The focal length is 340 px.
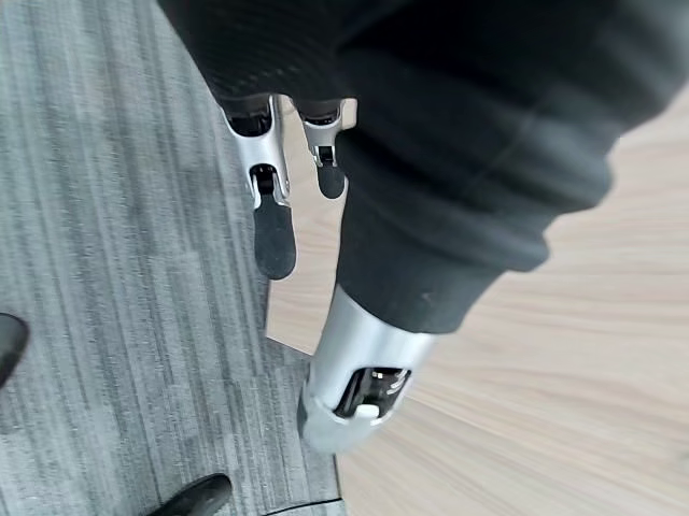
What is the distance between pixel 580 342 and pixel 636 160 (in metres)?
0.15

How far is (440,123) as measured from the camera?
4.9cm

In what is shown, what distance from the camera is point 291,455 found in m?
0.70

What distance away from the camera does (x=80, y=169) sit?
503 mm

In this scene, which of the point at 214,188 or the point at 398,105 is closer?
the point at 398,105

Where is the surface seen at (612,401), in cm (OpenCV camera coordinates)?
(22.4, 10.8, 29.3)

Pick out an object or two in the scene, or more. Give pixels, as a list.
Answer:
- wood door (538, 409)

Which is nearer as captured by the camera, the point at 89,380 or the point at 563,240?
the point at 563,240

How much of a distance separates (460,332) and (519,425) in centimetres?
11.4

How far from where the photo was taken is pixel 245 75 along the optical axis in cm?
8.1

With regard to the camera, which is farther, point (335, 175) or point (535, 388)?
point (535, 388)

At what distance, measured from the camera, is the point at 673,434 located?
0.26 meters

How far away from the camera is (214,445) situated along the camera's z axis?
0.62 m

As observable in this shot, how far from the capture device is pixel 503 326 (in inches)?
14.23

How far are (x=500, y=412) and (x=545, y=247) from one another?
0.38 meters

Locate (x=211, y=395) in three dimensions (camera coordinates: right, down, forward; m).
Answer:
(-0.256, 0.215, 0.612)

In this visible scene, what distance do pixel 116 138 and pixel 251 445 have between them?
23.03 inches

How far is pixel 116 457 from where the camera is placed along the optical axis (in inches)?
20.95
